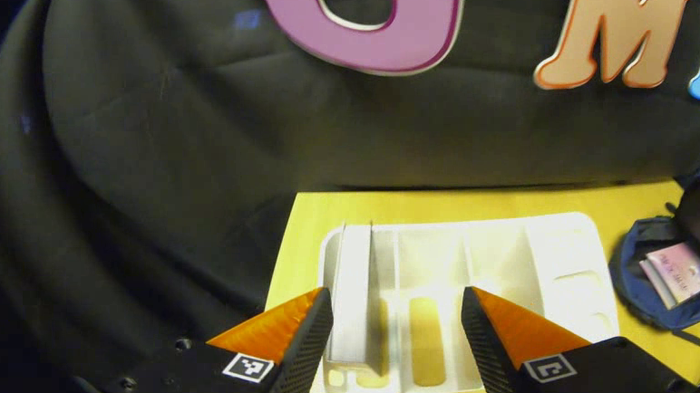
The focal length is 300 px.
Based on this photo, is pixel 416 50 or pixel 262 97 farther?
pixel 262 97

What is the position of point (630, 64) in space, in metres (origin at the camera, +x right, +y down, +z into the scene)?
(0.411, -0.219, 0.232)

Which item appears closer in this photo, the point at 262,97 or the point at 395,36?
the point at 395,36

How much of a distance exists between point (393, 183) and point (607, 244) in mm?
490

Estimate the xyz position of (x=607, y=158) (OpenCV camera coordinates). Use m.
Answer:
(0.529, -0.078, 0.420)

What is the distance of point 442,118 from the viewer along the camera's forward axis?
1.316 ft

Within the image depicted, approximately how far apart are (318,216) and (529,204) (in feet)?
1.494

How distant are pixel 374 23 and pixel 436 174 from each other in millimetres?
340

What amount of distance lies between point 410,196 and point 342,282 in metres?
0.399

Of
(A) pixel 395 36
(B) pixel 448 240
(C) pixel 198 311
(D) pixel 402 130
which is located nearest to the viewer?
(A) pixel 395 36

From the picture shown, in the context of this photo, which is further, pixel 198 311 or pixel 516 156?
pixel 198 311

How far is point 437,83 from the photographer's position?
348 mm

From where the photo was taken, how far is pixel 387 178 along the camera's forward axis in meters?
0.566

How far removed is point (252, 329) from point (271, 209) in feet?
1.730

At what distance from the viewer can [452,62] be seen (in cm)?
31.2

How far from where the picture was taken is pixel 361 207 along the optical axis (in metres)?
0.594

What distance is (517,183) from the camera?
1.716 ft

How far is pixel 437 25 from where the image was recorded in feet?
0.713

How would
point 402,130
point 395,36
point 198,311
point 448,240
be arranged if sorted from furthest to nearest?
point 198,311, point 402,130, point 448,240, point 395,36

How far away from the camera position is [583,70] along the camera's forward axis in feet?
0.854

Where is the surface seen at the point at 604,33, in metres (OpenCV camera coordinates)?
(0.317, -0.237, 0.203)

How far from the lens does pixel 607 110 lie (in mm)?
321

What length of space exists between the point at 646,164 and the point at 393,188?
0.645 meters
